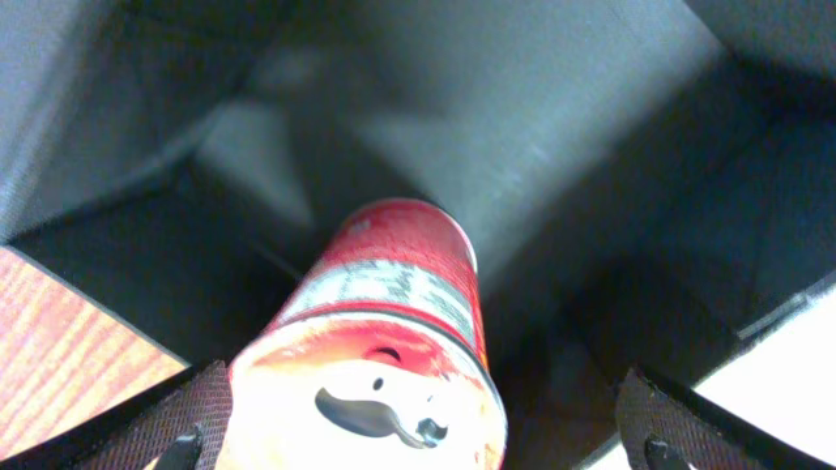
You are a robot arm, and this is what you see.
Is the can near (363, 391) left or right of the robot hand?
left
